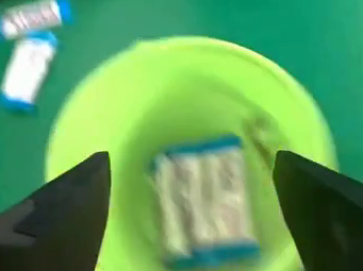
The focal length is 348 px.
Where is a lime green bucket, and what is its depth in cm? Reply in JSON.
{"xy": [186, 96], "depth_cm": 25.4}
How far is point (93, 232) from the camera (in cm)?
8.7
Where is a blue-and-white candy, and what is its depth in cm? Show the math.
Position in the image: (204, 201)
Endpoints: (193, 145), (214, 266)
Span in the image = √((214 - 193)² + (266 - 145)²) = 123 px
True span ≈ 9.0 cm
Distance = focal length × true span / span in the image = 348 × 9.0 / 123 = 25.5 cm
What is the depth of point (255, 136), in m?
0.254
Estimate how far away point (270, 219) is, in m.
0.243
